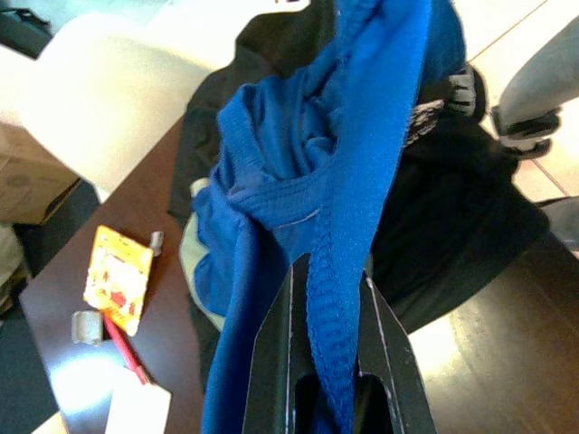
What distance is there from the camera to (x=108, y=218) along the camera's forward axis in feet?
1.89

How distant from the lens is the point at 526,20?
91.8 cm

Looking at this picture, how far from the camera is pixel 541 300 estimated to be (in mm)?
327

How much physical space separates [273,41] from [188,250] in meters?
0.27

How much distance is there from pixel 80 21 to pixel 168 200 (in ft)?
0.99

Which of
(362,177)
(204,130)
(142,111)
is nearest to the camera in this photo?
(362,177)

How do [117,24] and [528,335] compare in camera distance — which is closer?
[528,335]

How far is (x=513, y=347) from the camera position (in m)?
0.33

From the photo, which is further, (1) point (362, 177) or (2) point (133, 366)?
(2) point (133, 366)

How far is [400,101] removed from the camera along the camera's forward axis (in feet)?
0.28

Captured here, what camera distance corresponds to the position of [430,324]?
368mm

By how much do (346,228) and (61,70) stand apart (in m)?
0.66

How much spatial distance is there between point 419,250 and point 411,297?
4.8cm

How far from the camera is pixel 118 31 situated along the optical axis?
0.56 meters

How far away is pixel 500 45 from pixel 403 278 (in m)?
0.88

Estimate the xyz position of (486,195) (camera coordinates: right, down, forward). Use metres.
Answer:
(0.185, -0.019, 0.346)

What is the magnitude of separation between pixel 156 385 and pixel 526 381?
0.45 m

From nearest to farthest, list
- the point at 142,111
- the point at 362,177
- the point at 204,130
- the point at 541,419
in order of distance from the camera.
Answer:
the point at 362,177
the point at 541,419
the point at 204,130
the point at 142,111

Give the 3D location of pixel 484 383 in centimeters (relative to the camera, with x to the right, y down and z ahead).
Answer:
(18.1, 15.9, 34.1)

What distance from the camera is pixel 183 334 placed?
1.639ft

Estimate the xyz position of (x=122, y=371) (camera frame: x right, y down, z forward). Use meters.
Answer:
(-0.254, 0.233, 0.543)

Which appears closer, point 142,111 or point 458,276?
point 458,276

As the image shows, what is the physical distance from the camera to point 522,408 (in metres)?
0.33
